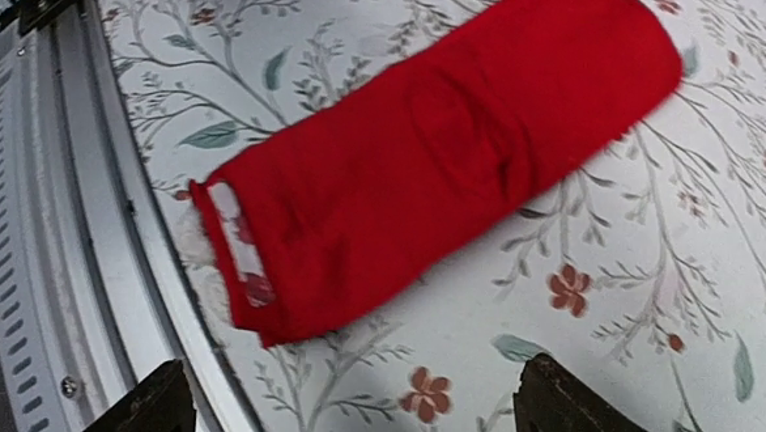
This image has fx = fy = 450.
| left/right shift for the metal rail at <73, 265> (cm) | left 14.1 |
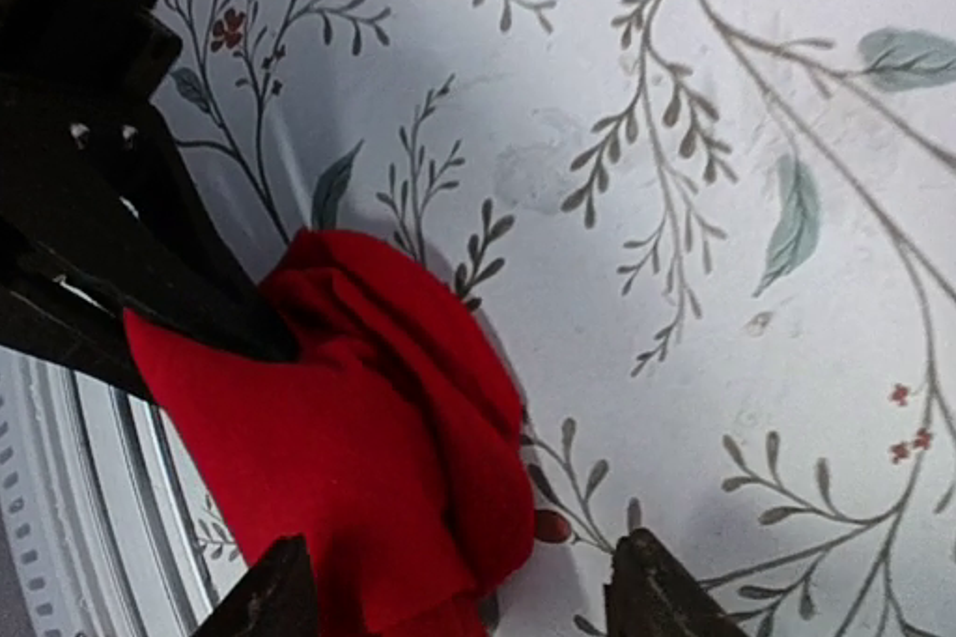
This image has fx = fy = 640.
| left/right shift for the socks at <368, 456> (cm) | left 1.6 |
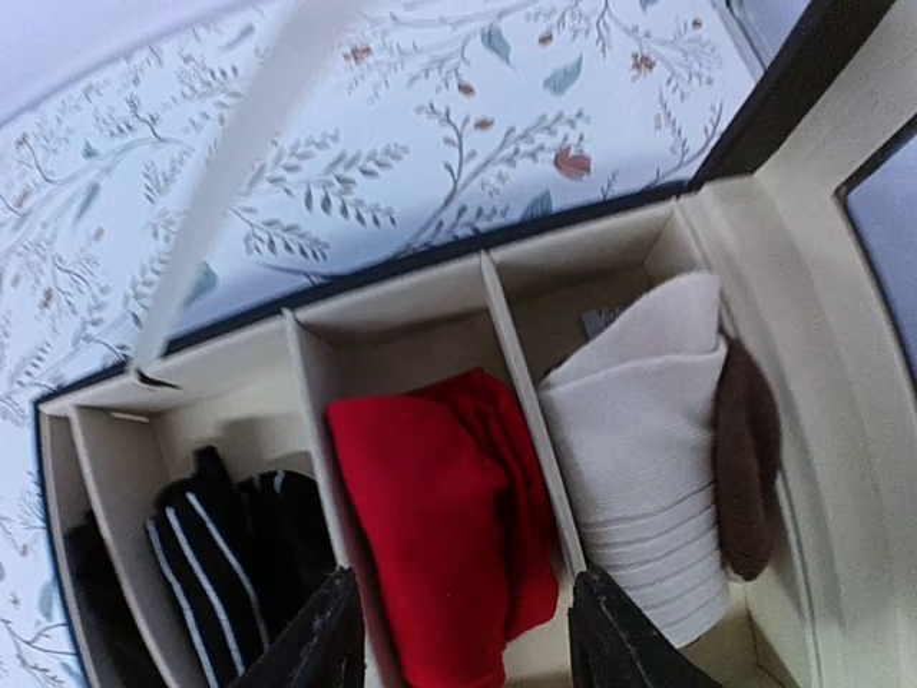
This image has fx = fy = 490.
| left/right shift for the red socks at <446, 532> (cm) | left 0.5 |
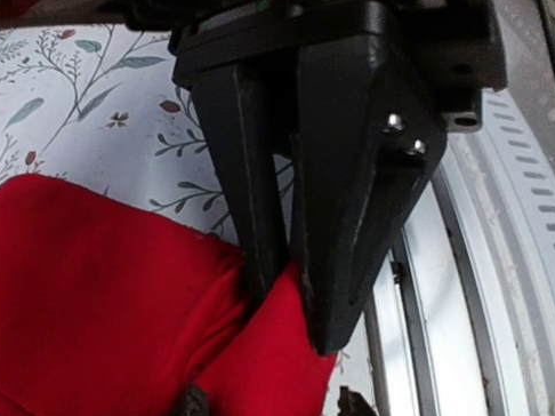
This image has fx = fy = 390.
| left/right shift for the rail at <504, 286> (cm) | right 9.6 |
